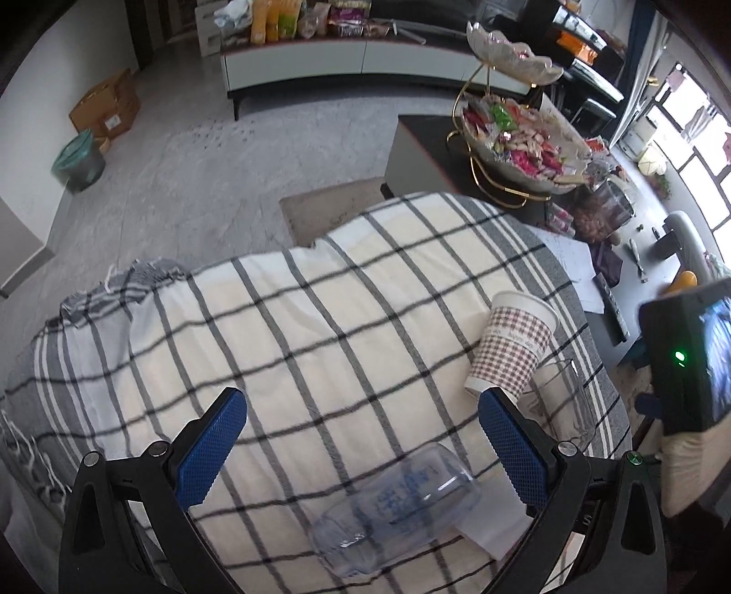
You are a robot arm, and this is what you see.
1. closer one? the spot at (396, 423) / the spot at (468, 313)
Between the spot at (396, 423) and the spot at (468, 313), the one more in the foreground is the spot at (396, 423).
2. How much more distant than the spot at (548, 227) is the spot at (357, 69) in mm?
The depth of the spot at (357, 69) exceeds that of the spot at (548, 227) by 547 mm.
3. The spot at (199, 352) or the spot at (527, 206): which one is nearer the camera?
Checking the spot at (199, 352) against the spot at (527, 206), the one with less depth is the spot at (199, 352).
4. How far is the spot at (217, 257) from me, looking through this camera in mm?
The spot at (217, 257) lies at roughly 799 mm from the camera.
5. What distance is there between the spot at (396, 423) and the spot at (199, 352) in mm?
From the spot at (396, 423) to the spot at (199, 352) it is 191 mm.
